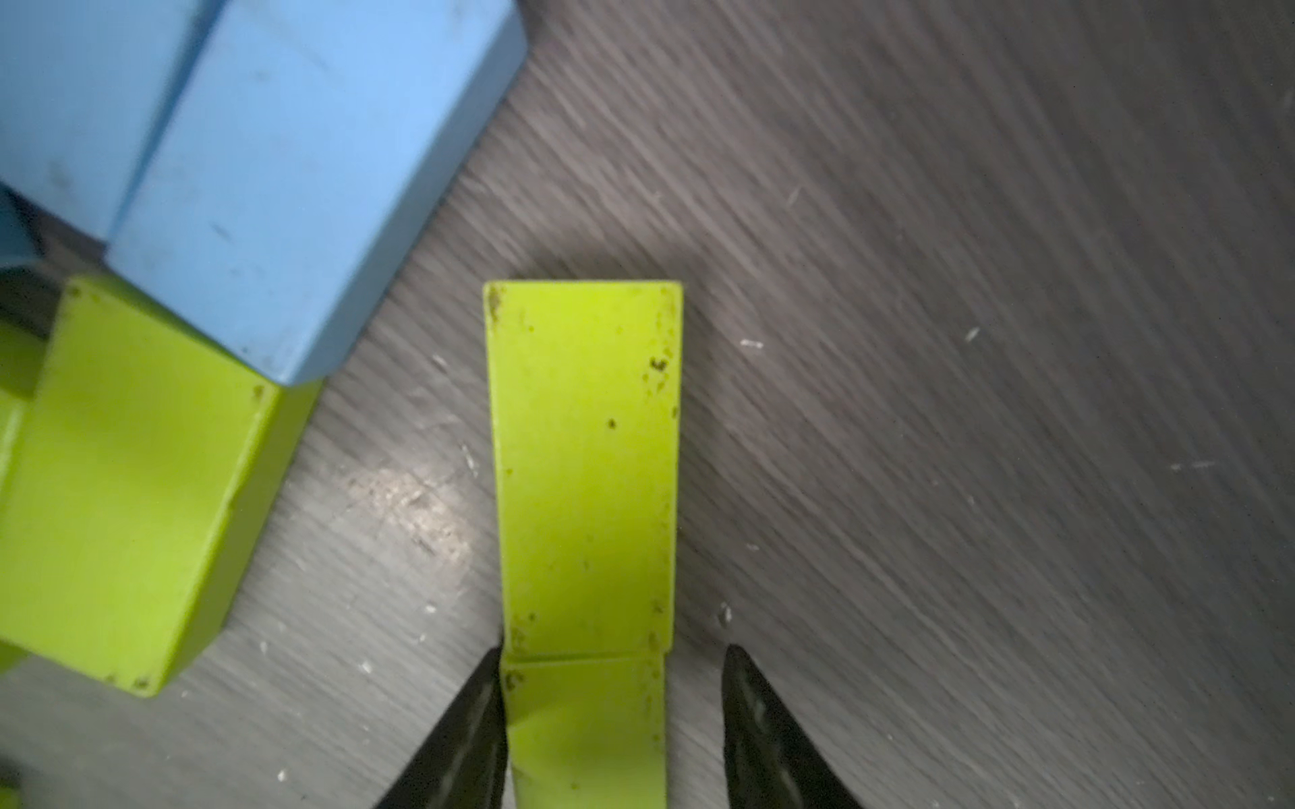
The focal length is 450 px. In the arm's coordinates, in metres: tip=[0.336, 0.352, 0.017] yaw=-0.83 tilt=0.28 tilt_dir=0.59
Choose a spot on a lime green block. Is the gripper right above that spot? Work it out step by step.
Lime green block: at (587, 712)
Where the gripper would land: (630, 665)
Offset right in the image: about -0.008 m
Offset up in the image: about 0.003 m
Image right, in the arm's axes = (cos(yaw), sin(yaw)) = (cos(-0.83), sin(-0.83)) = (0.675, -0.738)
Image up, in the arm's axes = (-sin(yaw), cos(yaw)) = (0.738, 0.675)
Move = offset right * image right + offset up * image up = -0.008 * (0.675, -0.738) + 0.003 * (0.738, 0.675) = (-0.003, 0.008) m
New position = tip + move = (0.336, 0.352) + (-0.003, 0.008) = (0.333, 0.360) m
Length of the move = sqrt((-0.003)^2 + 0.008^2) = 0.009 m
Lined up (within 0.02 m)? 0.009 < 0.02, so yes
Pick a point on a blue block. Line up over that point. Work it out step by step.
Blue block: at (334, 108)
Where the gripper would land: (630, 665)
Offset right in the image: about -0.041 m
Offset up in the image: about 0.093 m
Image right, in the arm's axes = (cos(yaw), sin(yaw)) = (cos(-0.83), sin(-0.83)) = (0.675, -0.738)
Image up, in the arm's axes = (-sin(yaw), cos(yaw)) = (0.738, 0.675)
Move = offset right * image right + offset up * image up = -0.041 * (0.675, -0.738) + 0.093 * (0.738, 0.675) = (0.041, 0.093) m
New position = tip + move = (0.336, 0.352) + (0.041, 0.093) = (0.377, 0.445) m
Length of the move = sqrt(0.041^2 + 0.093^2) = 0.102 m
Already lined up (within 0.02 m)? 0.102 >= 0.02, so no
